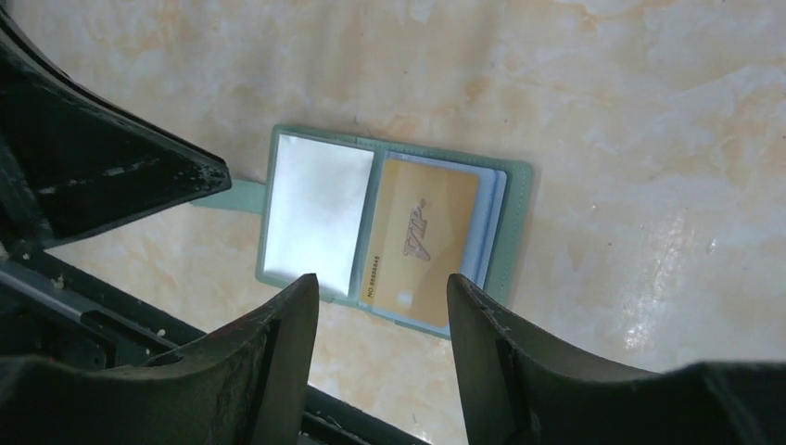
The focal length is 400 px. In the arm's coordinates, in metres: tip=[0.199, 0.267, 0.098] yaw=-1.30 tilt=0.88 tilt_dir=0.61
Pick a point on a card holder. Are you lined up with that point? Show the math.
Card holder: pixel (325, 173)
Spot straight below the gripper: (436, 255)
Error right in the picture ≈ -0.063 m
Error up in the picture ≈ 0.045 m
Picture right, in the arm's axes = (cos(yaw), sin(yaw)) = (cos(-1.30), sin(-1.30)) = (0.267, -0.964)
Picture up, in the arm's axes = (-sin(yaw), cos(yaw)) = (0.964, 0.267)
Move = error right × picture right + error up × picture up = -0.063 × (0.267, -0.964) + 0.045 × (0.964, 0.267) = (0.027, 0.073) m
Target = tip + move = (0.199, 0.267) + (0.027, 0.073) = (0.226, 0.340) m
Length of the move = √(0.027² + 0.073²) = 0.078 m
Lined up (within 0.02 m)? 0.078 ≥ 0.02, so no
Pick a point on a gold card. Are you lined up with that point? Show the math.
Gold card: pixel (426, 194)
Spot straight below the gripper: (436, 255)
Error right in the picture ≈ -0.006 m
Error up in the picture ≈ 0.033 m
Picture right, in the arm's axes = (cos(yaw), sin(yaw)) = (cos(-1.30), sin(-1.30)) = (0.267, -0.964)
Picture up, in the arm's axes = (-sin(yaw), cos(yaw)) = (0.964, 0.267)
Move = error right × picture right + error up × picture up = -0.006 × (0.267, -0.964) + 0.033 × (0.964, 0.267) = (0.030, 0.015) m
Target = tip + move = (0.199, 0.267) + (0.030, 0.015) = (0.229, 0.282) m
Length of the move = √(0.030² + 0.015²) = 0.034 m
Lined up (within 0.02 m)? 0.034 ≥ 0.02, so no
